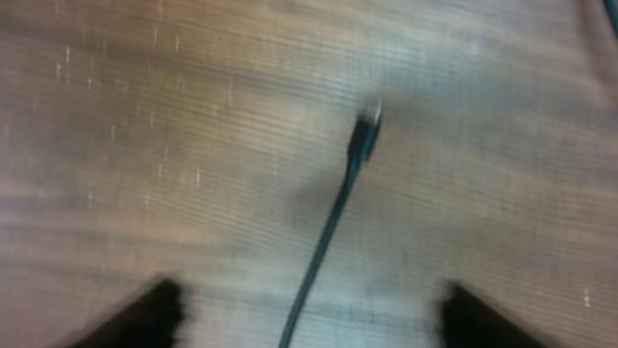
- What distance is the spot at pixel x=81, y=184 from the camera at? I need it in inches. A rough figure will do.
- Roughly 8 in.
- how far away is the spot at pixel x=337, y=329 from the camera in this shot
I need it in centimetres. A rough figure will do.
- Looks like 19 cm.
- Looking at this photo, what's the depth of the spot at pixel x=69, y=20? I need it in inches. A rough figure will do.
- The depth is 8 in.
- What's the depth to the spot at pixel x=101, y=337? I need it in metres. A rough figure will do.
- About 0.06 m.
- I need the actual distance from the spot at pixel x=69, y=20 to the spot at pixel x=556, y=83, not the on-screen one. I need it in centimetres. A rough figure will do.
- About 24 cm apart.
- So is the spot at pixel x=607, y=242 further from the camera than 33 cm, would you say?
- no
